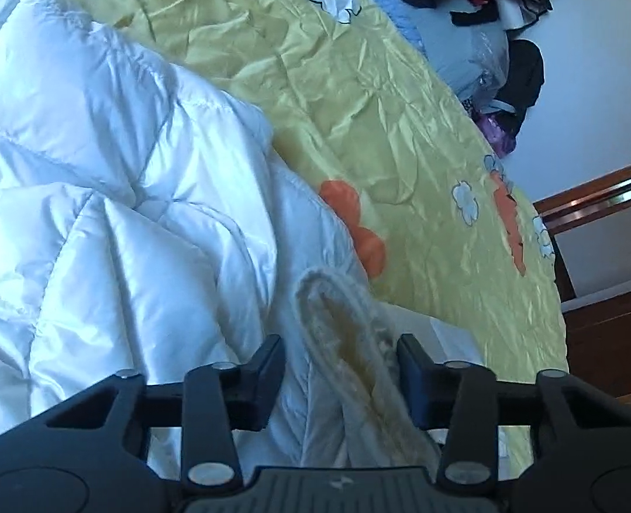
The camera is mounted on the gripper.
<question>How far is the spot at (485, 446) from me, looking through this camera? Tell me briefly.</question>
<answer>In this image, the depth of the spot at (485, 446) is roughly 65mm.</answer>
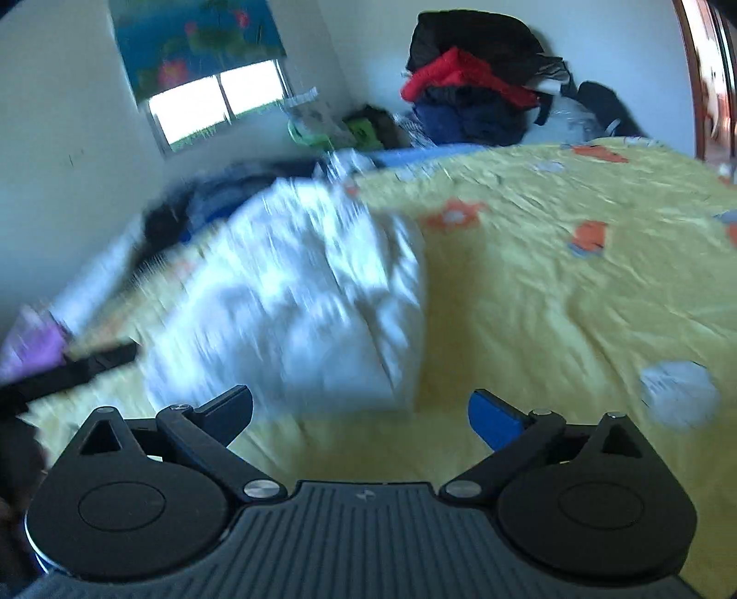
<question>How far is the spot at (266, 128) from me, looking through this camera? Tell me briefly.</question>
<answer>In this image, the depth of the spot at (266, 128) is roughly 2193mm.</answer>
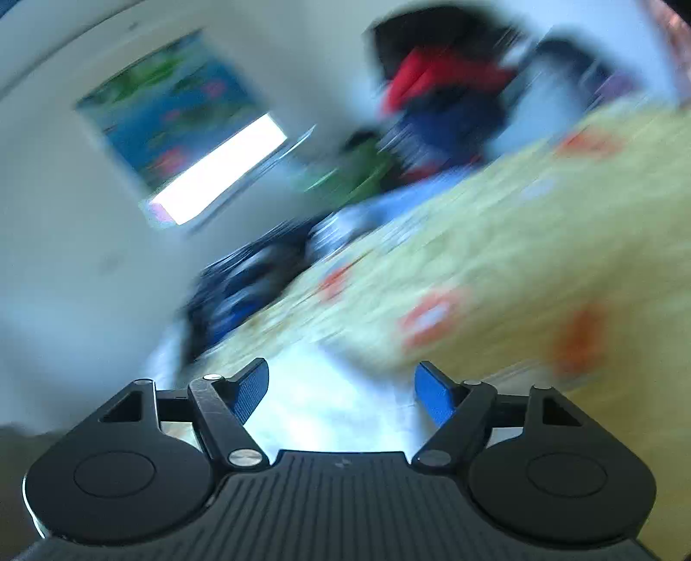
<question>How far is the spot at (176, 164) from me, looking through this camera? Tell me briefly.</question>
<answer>In this image, the depth of the spot at (176, 164) is roughly 1993mm.</answer>
